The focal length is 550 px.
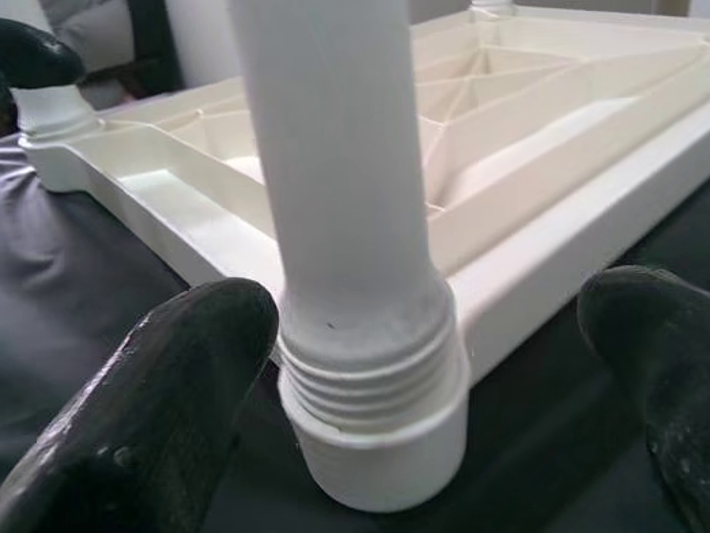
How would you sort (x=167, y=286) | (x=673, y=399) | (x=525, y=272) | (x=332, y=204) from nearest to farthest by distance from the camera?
(x=673, y=399), (x=332, y=204), (x=525, y=272), (x=167, y=286)

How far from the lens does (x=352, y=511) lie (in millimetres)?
143

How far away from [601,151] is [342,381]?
0.171m

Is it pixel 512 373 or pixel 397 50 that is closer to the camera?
pixel 397 50

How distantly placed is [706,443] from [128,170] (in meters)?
0.361

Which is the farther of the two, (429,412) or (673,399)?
(429,412)

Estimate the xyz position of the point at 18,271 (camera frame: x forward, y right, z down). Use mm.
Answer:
(293, -173, 2)

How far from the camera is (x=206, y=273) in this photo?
0.225m

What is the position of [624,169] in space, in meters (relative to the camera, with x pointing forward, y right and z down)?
(0.219, 0.111, -0.040)

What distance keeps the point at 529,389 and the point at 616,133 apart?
134mm

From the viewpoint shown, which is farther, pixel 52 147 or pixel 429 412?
pixel 52 147

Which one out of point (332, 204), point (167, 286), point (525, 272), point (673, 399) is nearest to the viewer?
point (673, 399)

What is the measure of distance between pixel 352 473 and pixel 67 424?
0.082 meters

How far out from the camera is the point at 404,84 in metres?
0.097

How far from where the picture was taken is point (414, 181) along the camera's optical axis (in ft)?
0.348

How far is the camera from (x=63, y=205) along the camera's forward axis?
0.360 metres

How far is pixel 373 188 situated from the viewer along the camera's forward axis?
3.96 inches

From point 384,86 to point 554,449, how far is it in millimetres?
111

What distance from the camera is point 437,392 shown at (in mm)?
126

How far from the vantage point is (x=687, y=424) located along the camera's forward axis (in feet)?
0.228

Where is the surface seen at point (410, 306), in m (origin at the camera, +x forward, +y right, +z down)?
(0.115, 0.012, 0.008)

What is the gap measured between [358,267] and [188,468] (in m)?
0.052

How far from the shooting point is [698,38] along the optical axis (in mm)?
330
